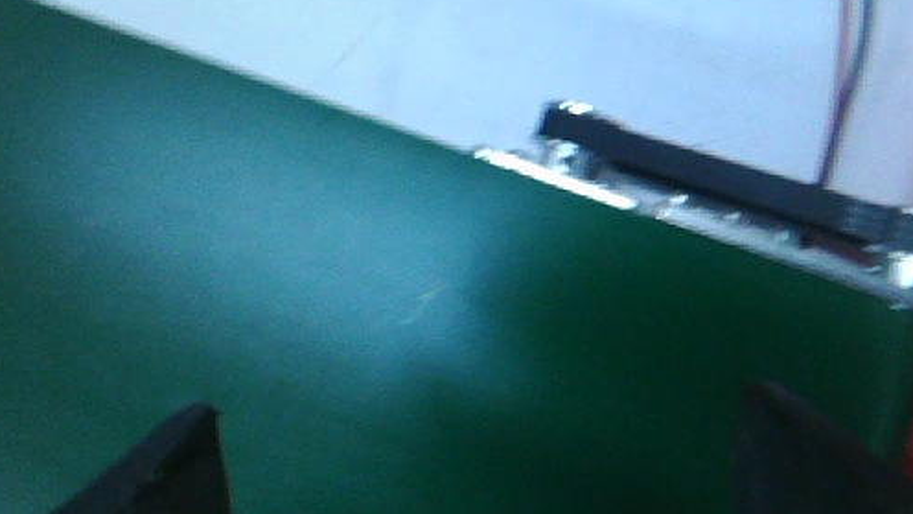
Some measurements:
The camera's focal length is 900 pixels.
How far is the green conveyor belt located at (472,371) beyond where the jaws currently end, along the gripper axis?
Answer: 11.0 cm
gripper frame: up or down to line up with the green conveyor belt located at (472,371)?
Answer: down
